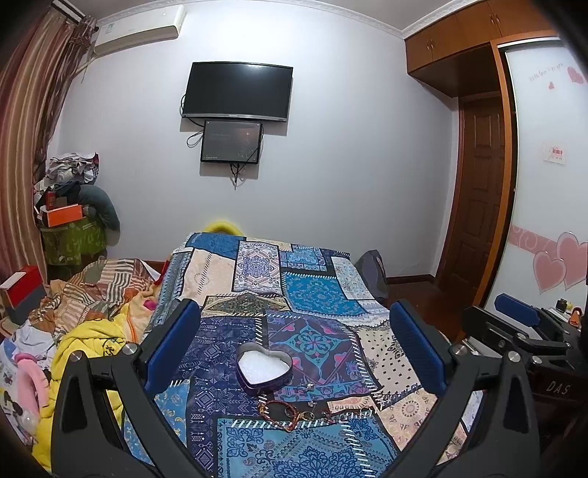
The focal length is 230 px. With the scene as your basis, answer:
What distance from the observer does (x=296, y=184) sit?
63.49 inches

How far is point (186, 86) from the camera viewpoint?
4.031ft

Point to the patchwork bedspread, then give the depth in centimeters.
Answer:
(312, 294), 77.4 centimeters

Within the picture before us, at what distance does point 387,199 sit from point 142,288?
1.856 m

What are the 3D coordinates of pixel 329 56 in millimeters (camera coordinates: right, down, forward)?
(270, -1431, 1355)

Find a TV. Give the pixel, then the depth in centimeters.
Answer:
(237, 92), 126.8 centimeters

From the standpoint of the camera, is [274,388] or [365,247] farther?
[365,247]

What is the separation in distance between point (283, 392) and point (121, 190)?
176.1cm

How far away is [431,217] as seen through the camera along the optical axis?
1964 mm

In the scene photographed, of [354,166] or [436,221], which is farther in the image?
[436,221]

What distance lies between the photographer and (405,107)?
5.239 ft

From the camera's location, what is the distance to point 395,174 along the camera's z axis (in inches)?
68.94

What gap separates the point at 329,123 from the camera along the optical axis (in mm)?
1525

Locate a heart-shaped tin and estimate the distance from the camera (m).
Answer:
(264, 368), 0.340 m

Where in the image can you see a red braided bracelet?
[280,415]

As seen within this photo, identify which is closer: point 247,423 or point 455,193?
point 247,423

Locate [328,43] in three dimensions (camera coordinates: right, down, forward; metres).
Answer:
(0.274, -1.568, 1.316)

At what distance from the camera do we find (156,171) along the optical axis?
4.467 feet

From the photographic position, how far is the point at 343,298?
775 millimetres

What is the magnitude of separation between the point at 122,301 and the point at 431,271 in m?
2.679

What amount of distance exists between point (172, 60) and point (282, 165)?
1.262m
